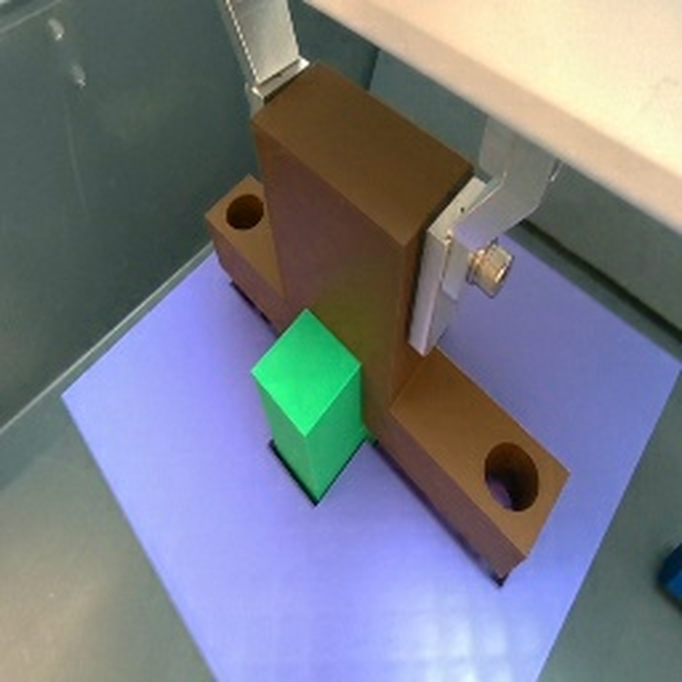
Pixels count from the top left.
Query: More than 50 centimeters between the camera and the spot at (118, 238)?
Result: no
